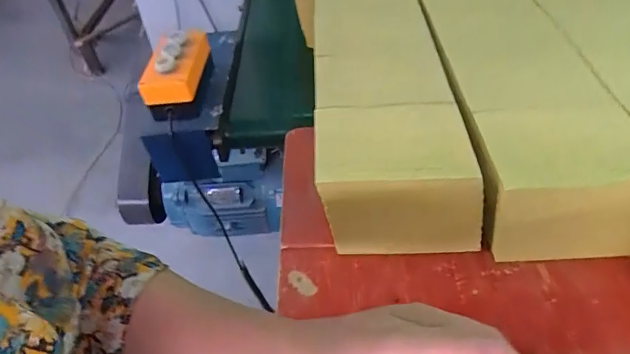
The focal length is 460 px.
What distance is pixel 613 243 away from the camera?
486 millimetres

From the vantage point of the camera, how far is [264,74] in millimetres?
1015

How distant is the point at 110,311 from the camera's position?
1.053ft

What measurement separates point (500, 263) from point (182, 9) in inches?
37.66

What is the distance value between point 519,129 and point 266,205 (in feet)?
2.755

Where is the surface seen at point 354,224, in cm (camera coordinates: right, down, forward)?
(4.3, 5.1, 49.5)

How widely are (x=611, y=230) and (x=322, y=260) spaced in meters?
0.304

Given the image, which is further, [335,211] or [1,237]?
[335,211]

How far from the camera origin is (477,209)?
47.1 cm

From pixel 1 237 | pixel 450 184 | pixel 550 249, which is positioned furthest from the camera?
pixel 550 249

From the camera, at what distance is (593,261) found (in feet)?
1.650

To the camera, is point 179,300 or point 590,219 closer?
point 179,300

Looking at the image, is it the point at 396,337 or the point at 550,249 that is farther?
the point at 550,249

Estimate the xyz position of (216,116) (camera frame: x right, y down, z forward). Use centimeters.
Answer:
(-14.4, -8.9, 67.2)

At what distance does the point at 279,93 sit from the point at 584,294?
2.312 ft

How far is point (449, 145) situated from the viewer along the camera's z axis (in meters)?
0.490

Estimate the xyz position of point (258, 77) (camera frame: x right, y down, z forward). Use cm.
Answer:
(-12.7, -22.7, 104.4)

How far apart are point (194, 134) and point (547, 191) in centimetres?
46.1

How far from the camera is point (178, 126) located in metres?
0.669

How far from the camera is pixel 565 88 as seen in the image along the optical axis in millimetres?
491

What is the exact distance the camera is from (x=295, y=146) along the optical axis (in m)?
0.684

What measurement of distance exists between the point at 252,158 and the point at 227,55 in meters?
0.401

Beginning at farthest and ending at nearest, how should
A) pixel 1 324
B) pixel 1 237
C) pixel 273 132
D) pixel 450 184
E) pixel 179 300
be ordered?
pixel 273 132 → pixel 450 184 → pixel 179 300 → pixel 1 237 → pixel 1 324
